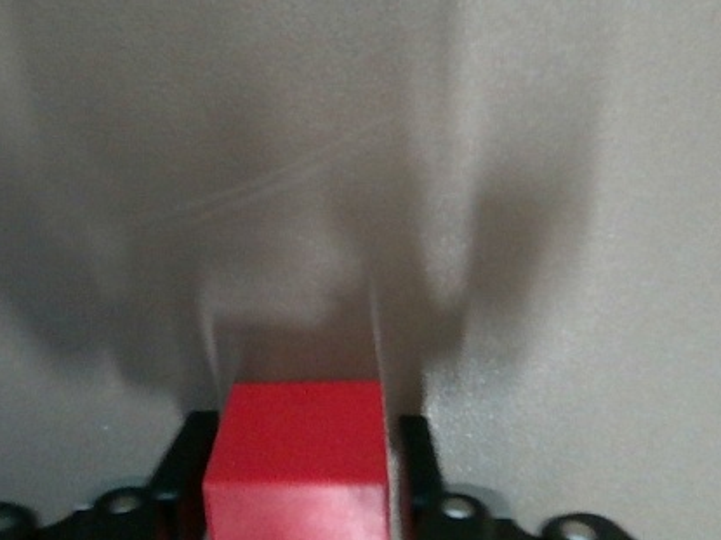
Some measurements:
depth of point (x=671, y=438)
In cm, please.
15
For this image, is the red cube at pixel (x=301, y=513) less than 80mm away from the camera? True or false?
false
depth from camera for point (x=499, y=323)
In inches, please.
6
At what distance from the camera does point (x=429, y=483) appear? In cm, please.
13
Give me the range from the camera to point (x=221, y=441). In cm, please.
13
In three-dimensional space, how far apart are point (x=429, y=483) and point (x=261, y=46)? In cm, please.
9
